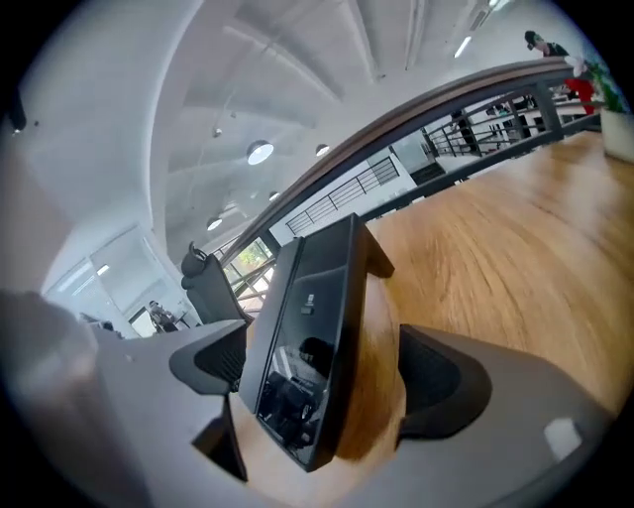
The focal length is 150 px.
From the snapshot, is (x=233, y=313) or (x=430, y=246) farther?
(x=233, y=313)

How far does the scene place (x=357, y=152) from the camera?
349 mm

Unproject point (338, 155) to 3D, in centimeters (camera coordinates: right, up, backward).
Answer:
(5.6, 27.4, -37.2)

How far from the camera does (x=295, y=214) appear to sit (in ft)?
24.265

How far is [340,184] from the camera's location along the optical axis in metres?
6.173

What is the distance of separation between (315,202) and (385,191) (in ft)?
10.379

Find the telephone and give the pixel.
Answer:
[308, 327]

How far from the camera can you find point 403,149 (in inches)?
183.51

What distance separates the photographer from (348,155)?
1.182 feet

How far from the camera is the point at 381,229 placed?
38.5 cm

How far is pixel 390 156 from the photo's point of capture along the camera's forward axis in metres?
4.878

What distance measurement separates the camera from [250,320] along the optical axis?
0.840 meters

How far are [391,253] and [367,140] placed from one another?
297 millimetres

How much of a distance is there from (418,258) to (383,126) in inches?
13.17

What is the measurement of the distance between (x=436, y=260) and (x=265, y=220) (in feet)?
1.975

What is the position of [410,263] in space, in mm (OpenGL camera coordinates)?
(147, -16, -216)
